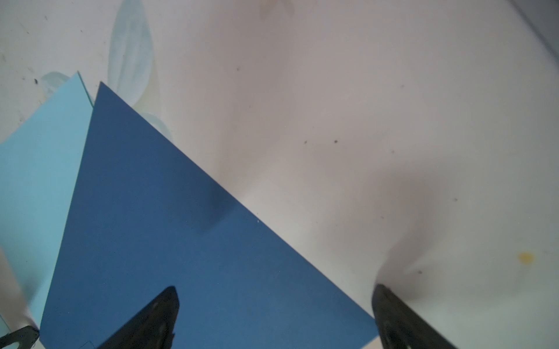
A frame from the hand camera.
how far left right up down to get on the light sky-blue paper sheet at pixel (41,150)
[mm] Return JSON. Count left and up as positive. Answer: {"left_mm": 196, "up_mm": 37}
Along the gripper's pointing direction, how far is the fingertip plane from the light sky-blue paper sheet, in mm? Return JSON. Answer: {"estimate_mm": 93}
